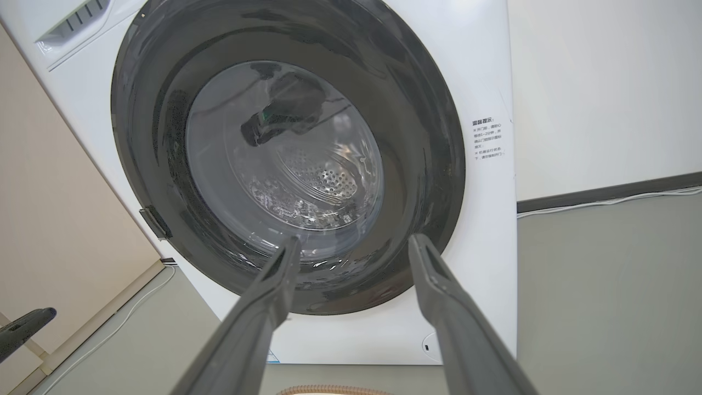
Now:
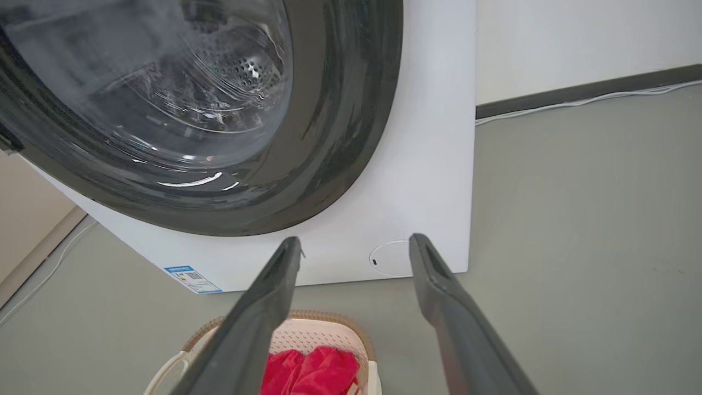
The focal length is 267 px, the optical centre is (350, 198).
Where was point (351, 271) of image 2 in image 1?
[405, 354]
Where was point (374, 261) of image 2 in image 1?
[426, 346]
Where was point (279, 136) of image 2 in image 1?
[367, 238]
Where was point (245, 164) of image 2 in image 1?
[338, 257]
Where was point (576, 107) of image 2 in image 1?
[610, 205]
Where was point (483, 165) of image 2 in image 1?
[526, 258]
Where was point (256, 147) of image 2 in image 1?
[345, 243]
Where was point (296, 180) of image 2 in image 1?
[375, 270]
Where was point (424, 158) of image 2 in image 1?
[477, 259]
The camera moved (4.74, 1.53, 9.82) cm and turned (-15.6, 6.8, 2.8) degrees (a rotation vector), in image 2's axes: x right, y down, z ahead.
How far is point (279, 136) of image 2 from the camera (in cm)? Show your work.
Same point in image 1: (367, 238)
Lens distortion: small
Without the rotation = (367, 238) rotated by (15.6, -6.8, -2.8) degrees = (335, 165)
Disparity in x = 335 - 279 = 56 px
Pixels from centre = 335 - 350 = -15 px
Depth = (focal length * move right - pixels from centre * move ahead) / disparity = (267 * 4.74 - (-15) * 9.82) / 56 = (1265.58 - (-147.3)) / 56 = 1412.88 / 56 = 25.2 cm
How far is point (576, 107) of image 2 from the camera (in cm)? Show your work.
Same point in image 1: (610, 205)
Lens distortion: too large to triangulate
Depth ≈ 60.3 cm
